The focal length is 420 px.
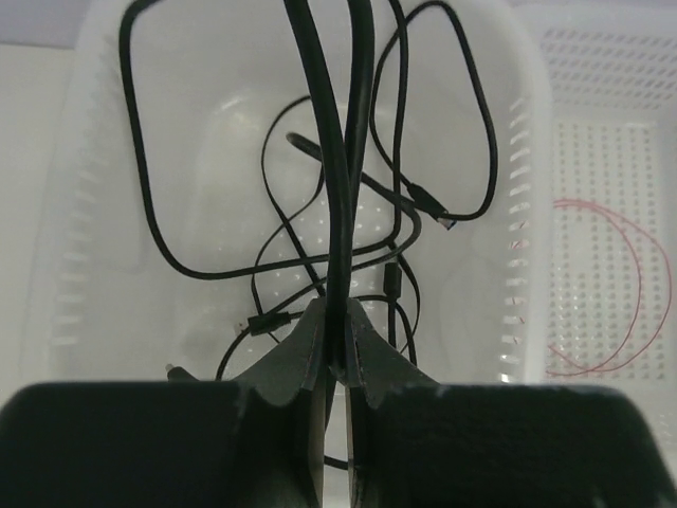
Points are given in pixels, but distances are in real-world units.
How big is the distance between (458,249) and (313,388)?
27.8 centimetres

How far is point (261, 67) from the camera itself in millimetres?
352

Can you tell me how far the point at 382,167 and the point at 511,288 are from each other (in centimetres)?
18.4

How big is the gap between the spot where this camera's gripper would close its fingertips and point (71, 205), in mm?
175

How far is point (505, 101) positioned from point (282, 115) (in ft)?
0.658

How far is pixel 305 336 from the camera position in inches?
4.15

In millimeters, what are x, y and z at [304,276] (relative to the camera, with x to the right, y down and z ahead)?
(-33, 15, 376)

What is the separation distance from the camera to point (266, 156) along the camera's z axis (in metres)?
0.384

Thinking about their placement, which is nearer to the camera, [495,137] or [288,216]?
[495,137]

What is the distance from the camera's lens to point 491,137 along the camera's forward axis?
11.25 inches

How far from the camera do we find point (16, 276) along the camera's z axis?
35.9cm

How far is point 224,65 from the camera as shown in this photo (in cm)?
33.6

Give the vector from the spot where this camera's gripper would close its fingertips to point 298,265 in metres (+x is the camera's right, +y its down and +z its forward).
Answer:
(-0.036, -0.013, 0.226)

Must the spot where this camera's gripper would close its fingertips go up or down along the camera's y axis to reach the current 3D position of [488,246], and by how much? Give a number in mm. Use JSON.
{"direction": "up", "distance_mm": 27}

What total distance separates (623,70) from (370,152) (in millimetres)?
237

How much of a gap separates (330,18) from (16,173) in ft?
1.014

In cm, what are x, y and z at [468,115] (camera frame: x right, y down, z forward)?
(9.6, -10.9, 31.1)

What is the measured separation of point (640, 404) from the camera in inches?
15.46

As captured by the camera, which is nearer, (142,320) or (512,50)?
(512,50)

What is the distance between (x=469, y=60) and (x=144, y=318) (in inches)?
11.89

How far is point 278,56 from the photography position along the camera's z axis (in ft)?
1.119

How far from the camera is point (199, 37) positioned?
29.7cm

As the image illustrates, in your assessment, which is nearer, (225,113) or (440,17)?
(440,17)

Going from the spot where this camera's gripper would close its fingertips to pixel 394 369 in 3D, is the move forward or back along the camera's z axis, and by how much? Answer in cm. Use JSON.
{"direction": "back", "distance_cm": 6.5}

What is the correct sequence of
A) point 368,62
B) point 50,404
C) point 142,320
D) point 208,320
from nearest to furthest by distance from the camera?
1. point 50,404
2. point 368,62
3. point 142,320
4. point 208,320

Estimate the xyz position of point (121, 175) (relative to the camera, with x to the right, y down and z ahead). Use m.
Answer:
(-0.146, -0.057, 0.274)

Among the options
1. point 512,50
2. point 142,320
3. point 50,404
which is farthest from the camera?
point 142,320
